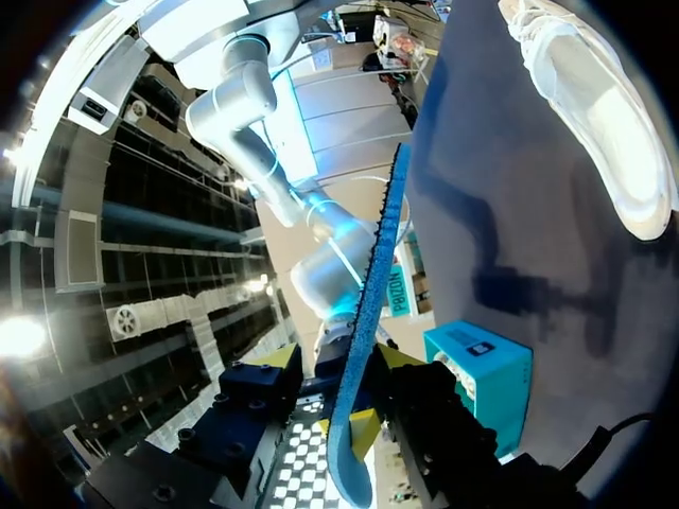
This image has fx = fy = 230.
Operator: distance camera point <352, 134>
[1] 0.93 meters
[2] 1.40 meters
[3] 2.12 meters
Robot: [3]
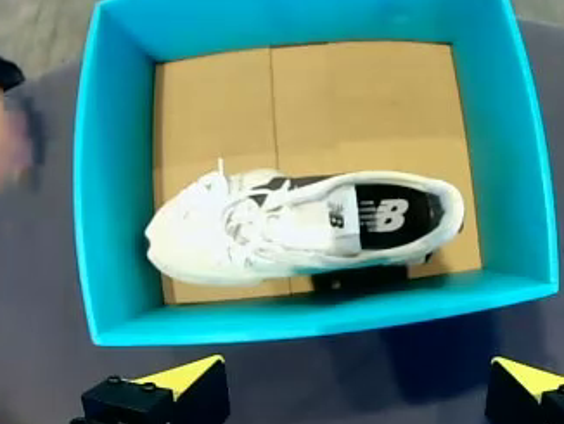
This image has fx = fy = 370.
Operator: distance camera point <552, 45>
[1] 0.18 meters
[2] 0.36 meters
Robot: [2]
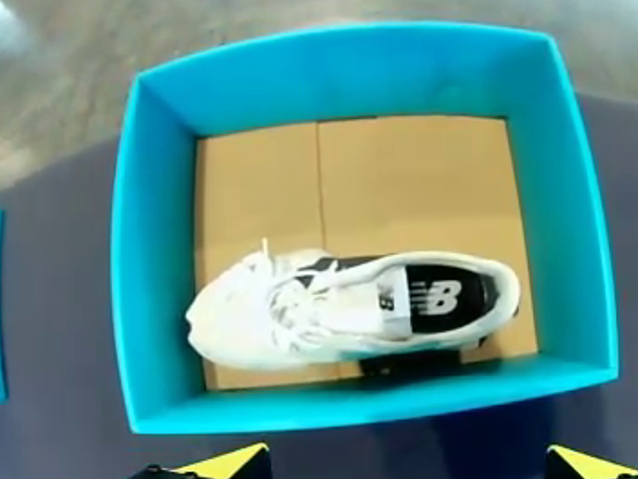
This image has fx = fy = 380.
Operator: distance camera point <358, 369>
[1] 0.76 meters
[2] 0.17 meters
[3] 1.61 meters
[4] 0.36 meters
Robot: [4]
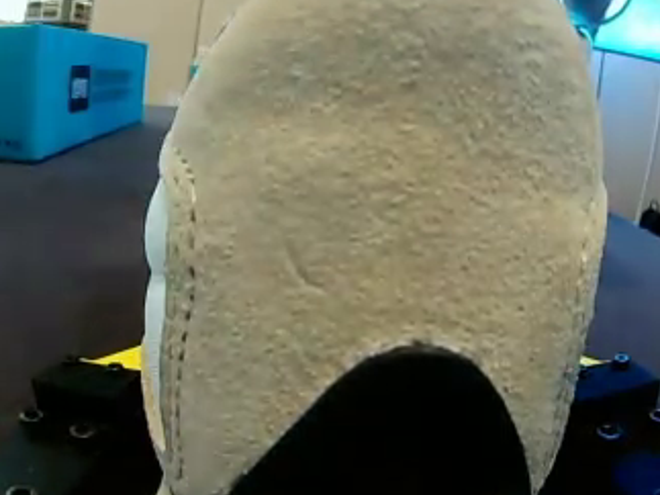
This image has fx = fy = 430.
Operator: distance camera point <644, 150>
[1] 2.09 meters
[2] 1.30 meters
Robot: [1]
